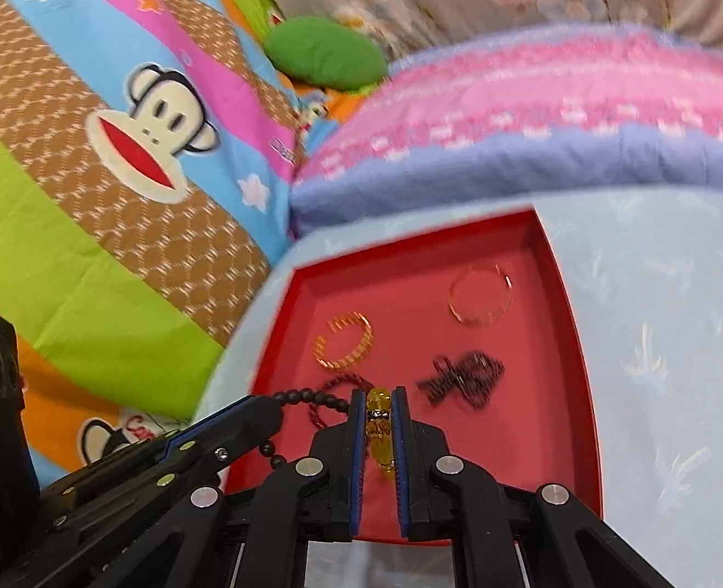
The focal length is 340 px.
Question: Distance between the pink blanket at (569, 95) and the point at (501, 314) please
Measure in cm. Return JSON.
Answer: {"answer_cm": 41}

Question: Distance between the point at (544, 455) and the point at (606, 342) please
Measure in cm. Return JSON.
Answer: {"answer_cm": 9}

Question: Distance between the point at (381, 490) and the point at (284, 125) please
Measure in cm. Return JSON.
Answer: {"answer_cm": 61}

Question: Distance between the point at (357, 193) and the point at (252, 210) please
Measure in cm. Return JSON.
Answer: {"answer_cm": 15}

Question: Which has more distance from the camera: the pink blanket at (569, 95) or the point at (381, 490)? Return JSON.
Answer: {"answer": "pink blanket at (569, 95)"}

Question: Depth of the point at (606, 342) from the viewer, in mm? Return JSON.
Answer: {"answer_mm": 194}

